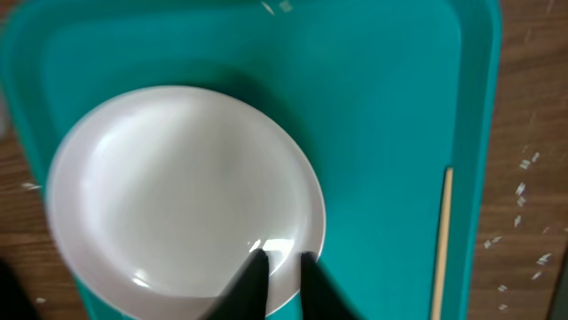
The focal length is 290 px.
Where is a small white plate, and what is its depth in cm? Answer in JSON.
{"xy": [184, 189], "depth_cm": 20.4}
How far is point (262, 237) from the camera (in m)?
0.213
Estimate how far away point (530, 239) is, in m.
0.232
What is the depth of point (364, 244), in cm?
22.7
